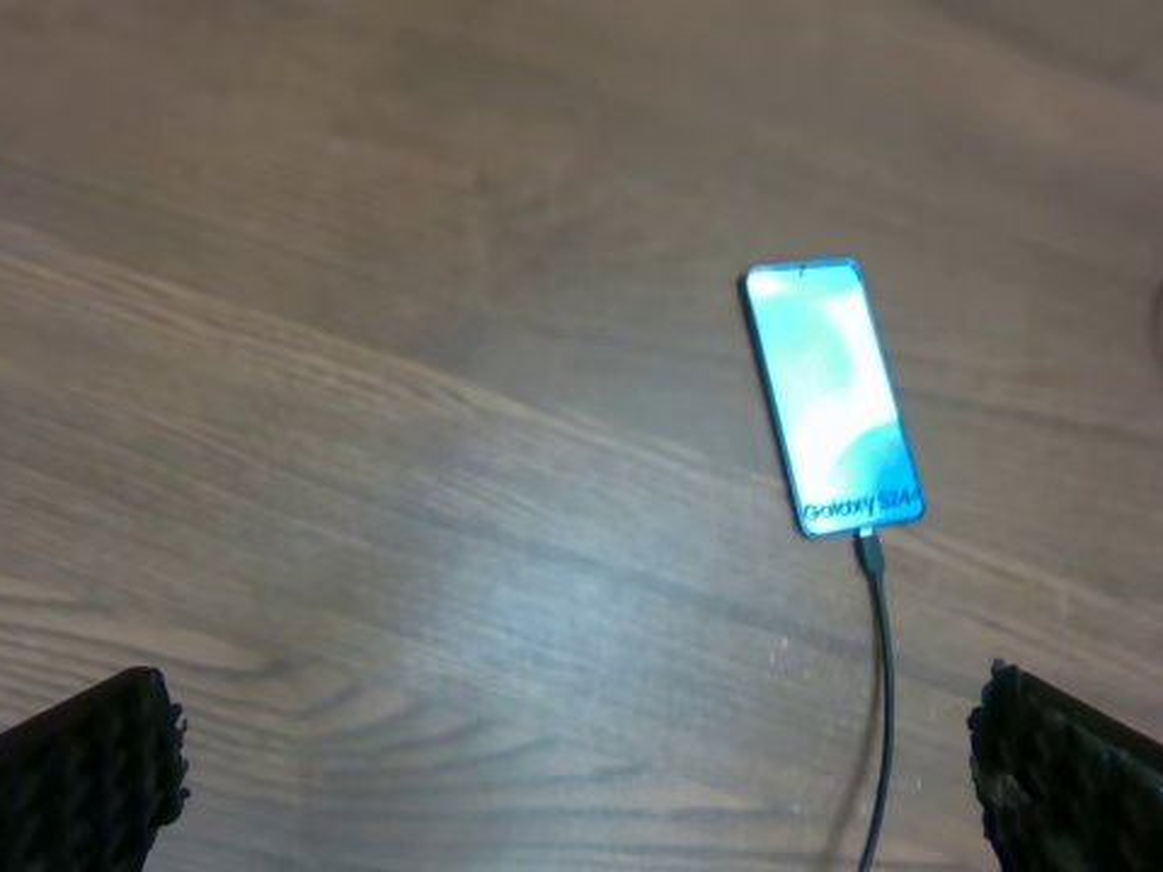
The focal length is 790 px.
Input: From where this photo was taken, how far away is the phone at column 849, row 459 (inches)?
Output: 17.2 inches
